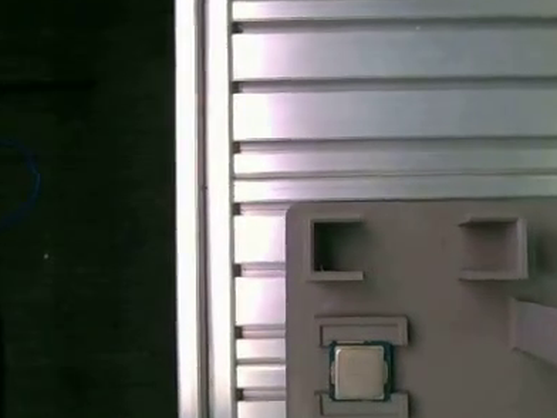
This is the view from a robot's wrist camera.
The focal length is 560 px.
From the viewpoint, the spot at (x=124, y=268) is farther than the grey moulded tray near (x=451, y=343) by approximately 90.3 centimeters.
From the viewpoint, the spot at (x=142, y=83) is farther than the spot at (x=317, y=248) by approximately 94.0 centimeters.
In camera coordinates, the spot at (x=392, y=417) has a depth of 33.2 centimeters.
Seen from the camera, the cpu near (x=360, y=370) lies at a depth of 33.4 centimeters.
